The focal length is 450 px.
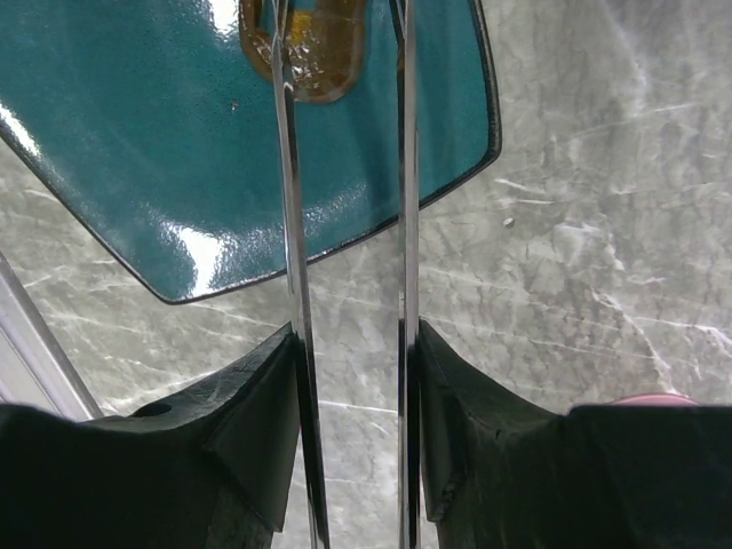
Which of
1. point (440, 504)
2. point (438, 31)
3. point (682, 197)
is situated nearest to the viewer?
point (440, 504)

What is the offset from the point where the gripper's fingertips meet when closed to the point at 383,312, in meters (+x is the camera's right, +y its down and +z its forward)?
(0.010, 0.004, 0.097)

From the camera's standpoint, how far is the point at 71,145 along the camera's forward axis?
7.23 inches

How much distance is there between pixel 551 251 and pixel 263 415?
0.18 metres

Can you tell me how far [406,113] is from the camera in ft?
0.56

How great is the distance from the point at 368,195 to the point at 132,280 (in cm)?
13.7

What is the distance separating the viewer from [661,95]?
190 mm

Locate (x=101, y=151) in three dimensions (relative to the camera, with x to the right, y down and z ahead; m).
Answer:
(-0.114, -0.050, 0.186)

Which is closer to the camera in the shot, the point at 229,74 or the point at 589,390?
the point at 229,74

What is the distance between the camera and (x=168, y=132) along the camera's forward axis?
0.603ft

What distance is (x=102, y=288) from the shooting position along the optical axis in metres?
0.24

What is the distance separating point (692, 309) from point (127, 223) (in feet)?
0.96

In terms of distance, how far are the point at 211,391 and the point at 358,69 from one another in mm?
132

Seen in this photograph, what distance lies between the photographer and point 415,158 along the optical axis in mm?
179

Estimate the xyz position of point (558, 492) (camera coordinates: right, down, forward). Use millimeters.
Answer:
(16, 19, 38)

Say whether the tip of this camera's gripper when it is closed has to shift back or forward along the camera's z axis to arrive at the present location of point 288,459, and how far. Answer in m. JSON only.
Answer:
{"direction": "back", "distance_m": 0.031}

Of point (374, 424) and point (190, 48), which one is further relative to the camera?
point (374, 424)

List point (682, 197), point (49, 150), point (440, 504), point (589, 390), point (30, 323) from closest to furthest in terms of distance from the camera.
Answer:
point (440, 504)
point (49, 150)
point (682, 197)
point (30, 323)
point (589, 390)

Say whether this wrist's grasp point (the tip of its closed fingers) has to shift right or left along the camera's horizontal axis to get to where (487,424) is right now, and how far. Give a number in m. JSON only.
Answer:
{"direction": "right", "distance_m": 0.021}

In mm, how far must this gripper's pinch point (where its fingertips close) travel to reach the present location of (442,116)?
89

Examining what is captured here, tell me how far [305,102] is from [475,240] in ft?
0.34

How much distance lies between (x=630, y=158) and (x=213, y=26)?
0.607 feet

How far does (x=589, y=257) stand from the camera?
0.753ft

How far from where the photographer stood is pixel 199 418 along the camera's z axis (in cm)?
6.9

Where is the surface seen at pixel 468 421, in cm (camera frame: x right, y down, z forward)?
(1.4, 2.3, 6.8)

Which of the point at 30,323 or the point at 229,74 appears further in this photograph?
the point at 30,323

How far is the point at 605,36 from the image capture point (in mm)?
178
